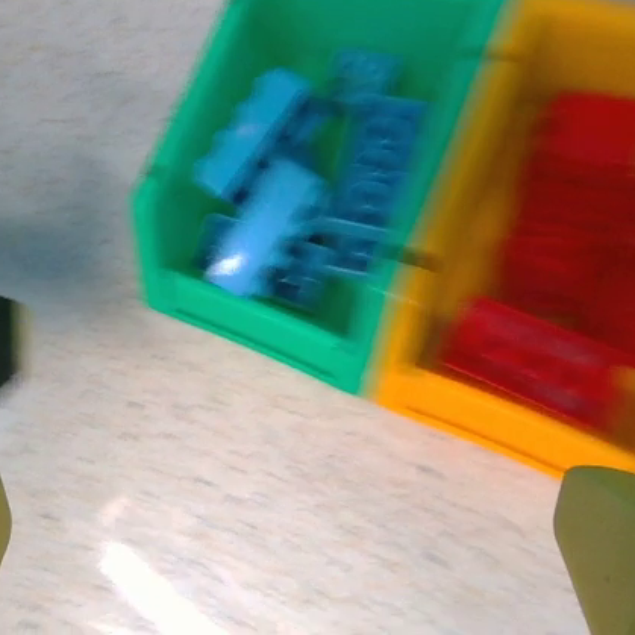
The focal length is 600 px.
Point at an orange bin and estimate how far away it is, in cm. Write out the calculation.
Position in the image: (497, 414)
Edge pixels: (560, 473), (620, 2)
Size in pixels = √((620 - 560)² + (473 - 2)²) = 475 px
Actual size ≈ 18.4 cm
Depth = focal length × actual size / size in pixels = 600 × 18.4 / 475 = 23.2 cm
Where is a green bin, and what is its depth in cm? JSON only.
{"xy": [241, 314], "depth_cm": 27.8}
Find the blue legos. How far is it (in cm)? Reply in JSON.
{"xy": [293, 203], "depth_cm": 26.8}
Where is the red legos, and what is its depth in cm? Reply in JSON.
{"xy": [590, 256], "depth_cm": 25.4}
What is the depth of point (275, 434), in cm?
29.8
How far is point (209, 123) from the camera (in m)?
0.285
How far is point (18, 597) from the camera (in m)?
0.311
